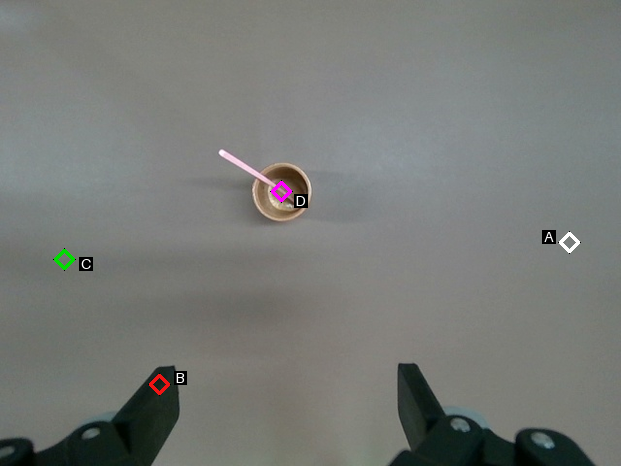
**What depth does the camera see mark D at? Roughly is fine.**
approx. 57cm

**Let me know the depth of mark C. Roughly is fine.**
approx. 66cm

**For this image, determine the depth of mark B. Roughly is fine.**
approx. 13cm

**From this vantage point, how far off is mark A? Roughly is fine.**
approx. 64cm

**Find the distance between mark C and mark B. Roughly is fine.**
approx. 66cm

